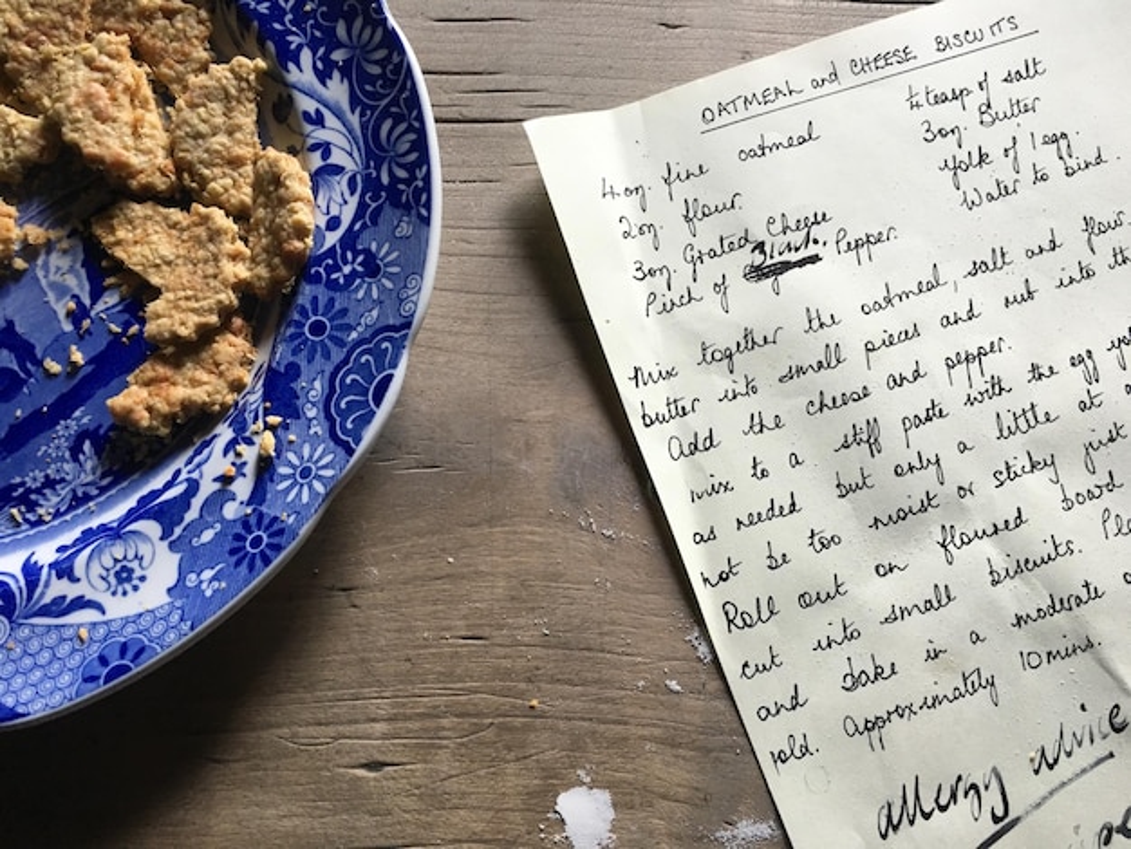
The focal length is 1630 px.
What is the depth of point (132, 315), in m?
0.488
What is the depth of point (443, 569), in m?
0.490
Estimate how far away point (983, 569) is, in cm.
48.7
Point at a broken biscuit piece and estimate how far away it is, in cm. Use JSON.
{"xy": [112, 114], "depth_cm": 48.1}
